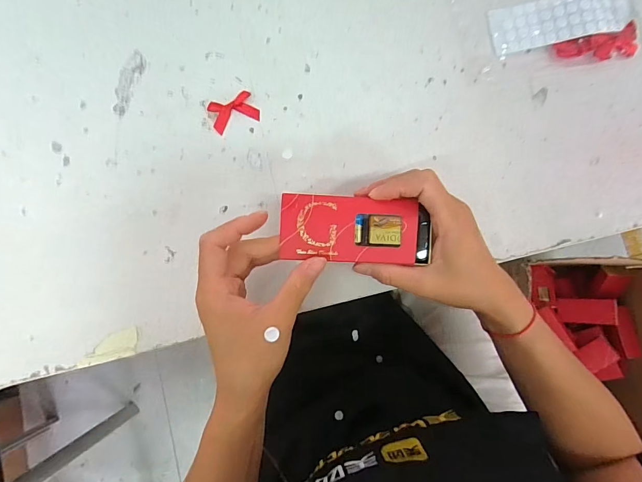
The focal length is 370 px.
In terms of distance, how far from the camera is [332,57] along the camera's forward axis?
36.7cm

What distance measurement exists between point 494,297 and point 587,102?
21.9 cm

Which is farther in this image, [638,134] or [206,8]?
[206,8]

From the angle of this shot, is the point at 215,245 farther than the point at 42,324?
No

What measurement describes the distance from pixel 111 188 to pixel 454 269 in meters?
0.32

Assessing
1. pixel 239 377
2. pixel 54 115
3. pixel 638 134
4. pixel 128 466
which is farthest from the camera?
pixel 128 466

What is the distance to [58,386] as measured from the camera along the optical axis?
1131 mm

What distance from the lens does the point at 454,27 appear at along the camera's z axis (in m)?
0.36

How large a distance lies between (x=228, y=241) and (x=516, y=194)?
25.7 cm

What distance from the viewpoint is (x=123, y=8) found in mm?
398

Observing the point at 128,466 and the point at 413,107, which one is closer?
the point at 413,107

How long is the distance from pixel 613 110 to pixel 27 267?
1.870 feet

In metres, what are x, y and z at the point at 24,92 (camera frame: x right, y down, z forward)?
(-0.287, -0.145, 0.392)

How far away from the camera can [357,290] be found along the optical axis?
1.102 feet

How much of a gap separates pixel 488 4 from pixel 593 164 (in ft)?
0.61

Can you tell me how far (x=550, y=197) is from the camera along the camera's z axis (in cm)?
33.0

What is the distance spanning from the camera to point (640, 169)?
1.067ft

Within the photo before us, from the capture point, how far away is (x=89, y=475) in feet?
3.57

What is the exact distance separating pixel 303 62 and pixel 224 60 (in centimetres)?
7.9

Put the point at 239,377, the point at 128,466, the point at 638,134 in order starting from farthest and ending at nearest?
the point at 128,466, the point at 638,134, the point at 239,377

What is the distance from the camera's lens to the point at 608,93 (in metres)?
0.34

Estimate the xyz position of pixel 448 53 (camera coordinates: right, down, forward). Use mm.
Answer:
(125, -181, 357)

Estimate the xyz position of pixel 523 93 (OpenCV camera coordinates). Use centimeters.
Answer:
(19.5, -14.1, 34.4)
